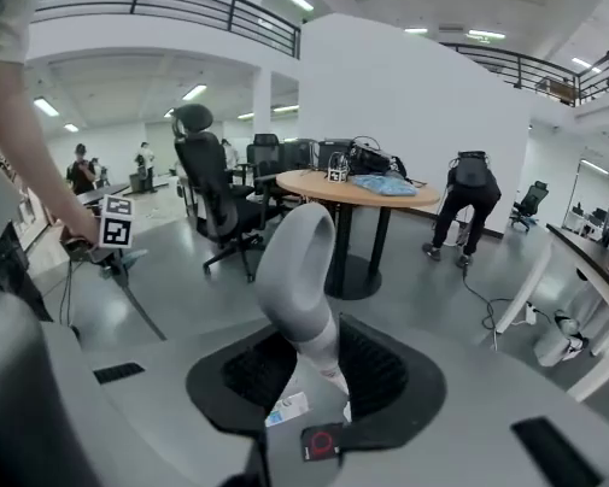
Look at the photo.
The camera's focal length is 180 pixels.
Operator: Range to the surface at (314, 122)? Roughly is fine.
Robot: I'd say 313 cm.
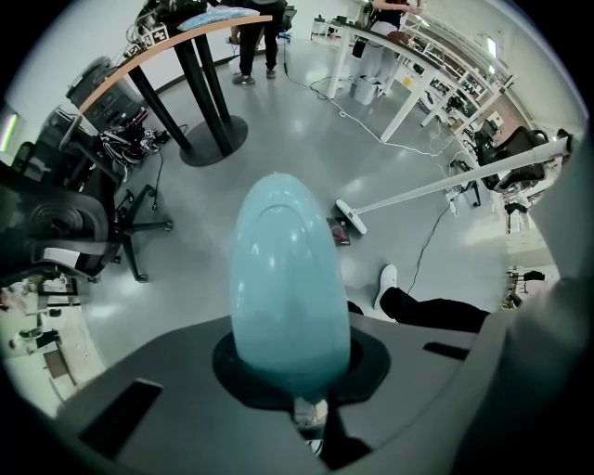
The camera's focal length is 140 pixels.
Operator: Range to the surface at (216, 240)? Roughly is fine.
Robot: I'd say 74 cm.
